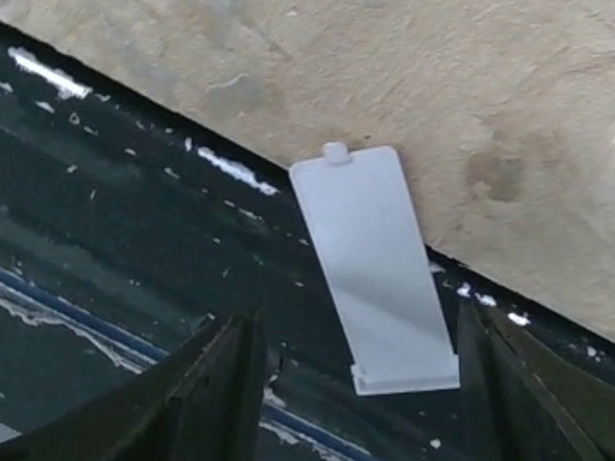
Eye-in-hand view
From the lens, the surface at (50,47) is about 16 centimeters away.
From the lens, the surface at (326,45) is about 15 centimeters away.
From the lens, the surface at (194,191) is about 17 centimeters away.
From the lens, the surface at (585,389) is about 10 centimeters away.
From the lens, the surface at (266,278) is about 18 centimeters away.
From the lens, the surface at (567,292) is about 16 centimeters away.
